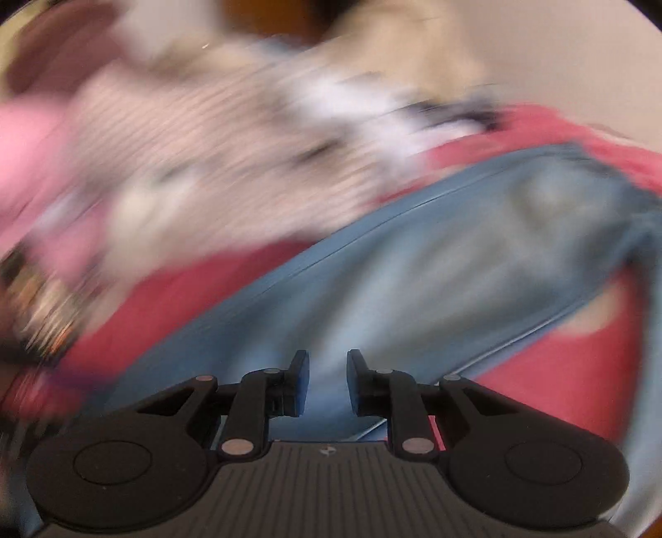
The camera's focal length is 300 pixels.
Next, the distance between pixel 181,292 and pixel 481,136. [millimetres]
456

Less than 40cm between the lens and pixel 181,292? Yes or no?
Yes

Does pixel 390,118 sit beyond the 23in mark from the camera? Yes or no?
No

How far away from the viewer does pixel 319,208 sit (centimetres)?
24.8

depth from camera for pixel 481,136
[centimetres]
38.7

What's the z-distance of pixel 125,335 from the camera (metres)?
0.263

